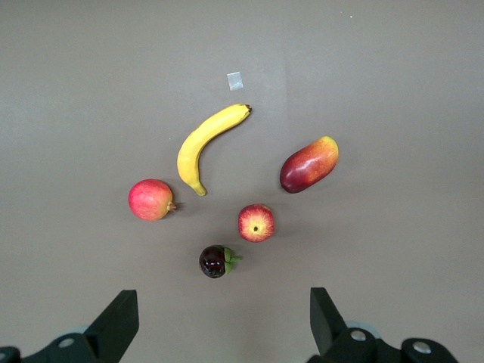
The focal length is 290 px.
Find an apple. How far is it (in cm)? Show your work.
Location: (256, 222)
Edges: (256, 204), (256, 242)
Span in pixels = 242 - 204 = 38 px
Physical span ~ 6.8 cm
Distance = focal length * physical span / span in pixels = 290 * 6.8 / 38 = 51.9 cm
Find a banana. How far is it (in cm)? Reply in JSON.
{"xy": [198, 139], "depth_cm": 52.0}
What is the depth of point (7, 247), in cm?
62.3
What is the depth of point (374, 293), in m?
0.597
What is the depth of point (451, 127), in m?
0.529
